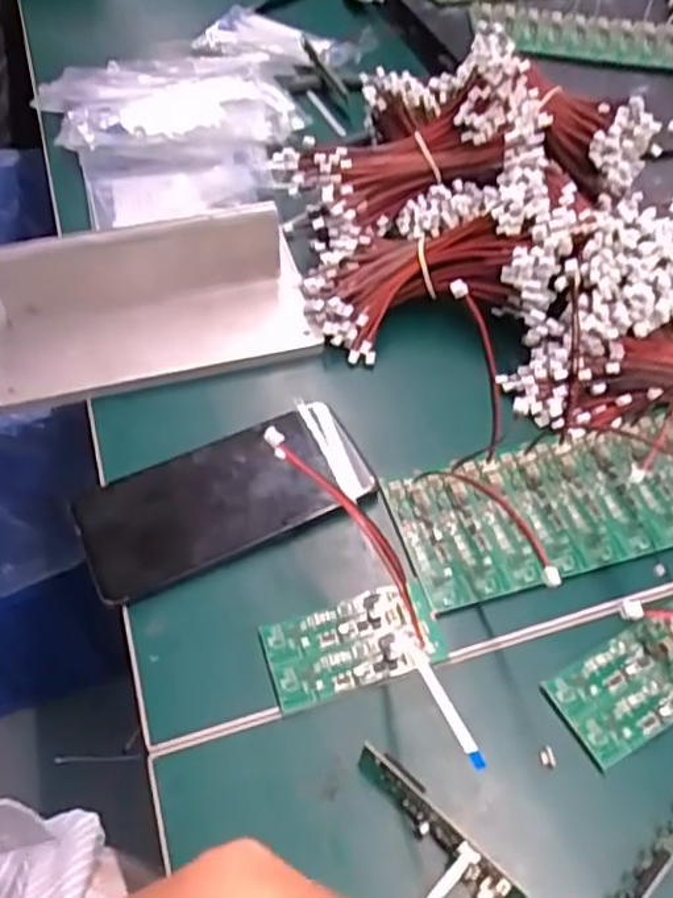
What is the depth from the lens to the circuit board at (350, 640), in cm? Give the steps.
Opposite edges: (268, 672), (434, 618)
Physical span parallel to the image plane: about 8.3 cm
Span in the image = sqrt((434 - 268)^2 + (672 - 618)^2) = 175 px
Focal length: about 770 px
Depth = focal length * physical span / span in the image = 770 * 8.3 / 175 = 36.5 cm
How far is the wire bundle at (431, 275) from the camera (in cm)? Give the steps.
Opposite edges: (316, 327), (527, 236)
Physical span parallel to the image plane: about 14.4 cm
Span in the image = sqrt((527 - 316)^2 + (327 - 236)^2) = 230 px
Depth = focal length * physical span / span in the image = 770 * 14.4 / 230 = 48.2 cm
